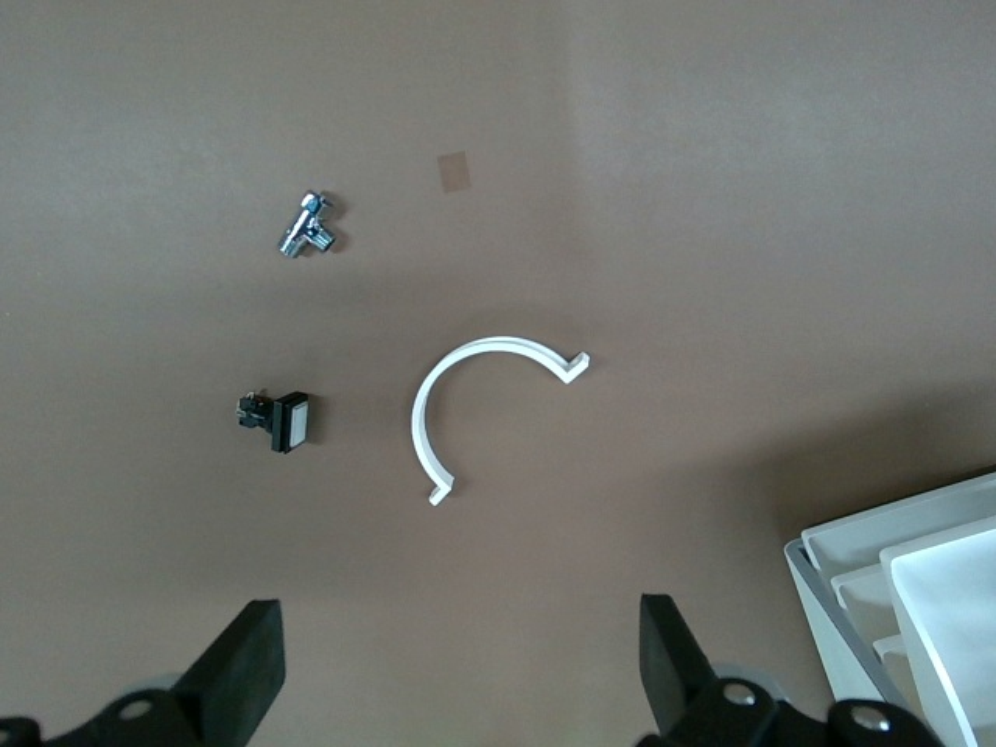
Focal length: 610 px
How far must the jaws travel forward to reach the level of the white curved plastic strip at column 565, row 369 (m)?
0.368
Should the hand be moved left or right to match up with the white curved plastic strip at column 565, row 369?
right
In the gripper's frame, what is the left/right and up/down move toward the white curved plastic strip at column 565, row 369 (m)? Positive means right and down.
0.064, -0.039
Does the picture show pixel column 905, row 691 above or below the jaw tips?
below
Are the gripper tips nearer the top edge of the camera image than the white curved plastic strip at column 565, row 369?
no
